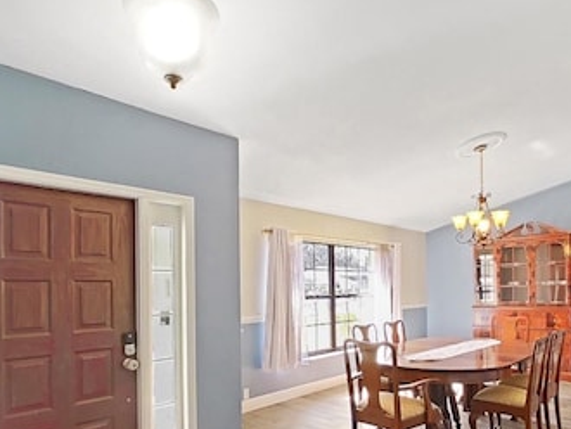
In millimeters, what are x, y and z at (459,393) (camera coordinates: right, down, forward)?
(1891, 1950, 4442)

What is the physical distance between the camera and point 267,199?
4951 millimetres

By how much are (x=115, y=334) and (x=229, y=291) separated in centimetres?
86

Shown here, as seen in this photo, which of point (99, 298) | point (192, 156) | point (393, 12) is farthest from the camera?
point (192, 156)

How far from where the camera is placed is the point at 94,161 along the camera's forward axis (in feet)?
9.01

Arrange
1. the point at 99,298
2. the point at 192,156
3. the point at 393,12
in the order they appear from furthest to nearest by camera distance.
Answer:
the point at 192,156 → the point at 99,298 → the point at 393,12

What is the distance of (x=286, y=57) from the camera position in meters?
2.54

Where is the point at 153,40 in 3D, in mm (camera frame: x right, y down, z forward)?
(-325, -419, 1236)

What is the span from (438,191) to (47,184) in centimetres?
418

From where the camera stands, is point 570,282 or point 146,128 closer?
point 146,128

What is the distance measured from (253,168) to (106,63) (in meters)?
1.73

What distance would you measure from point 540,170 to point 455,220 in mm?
1928

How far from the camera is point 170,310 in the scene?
300 centimetres

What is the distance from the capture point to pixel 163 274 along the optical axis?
9.90 feet

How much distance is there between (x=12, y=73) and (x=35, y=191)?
59 cm

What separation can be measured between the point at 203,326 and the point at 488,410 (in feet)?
7.25

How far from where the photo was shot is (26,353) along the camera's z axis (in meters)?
2.38

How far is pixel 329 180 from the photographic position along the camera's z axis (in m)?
4.51

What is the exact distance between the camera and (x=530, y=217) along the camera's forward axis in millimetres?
6128

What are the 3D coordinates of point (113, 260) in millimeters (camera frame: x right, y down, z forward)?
(-1033, 306, 2780)

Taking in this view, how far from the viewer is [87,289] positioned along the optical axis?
2641mm

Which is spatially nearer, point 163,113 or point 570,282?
point 163,113

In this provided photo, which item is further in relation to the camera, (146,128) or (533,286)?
(533,286)
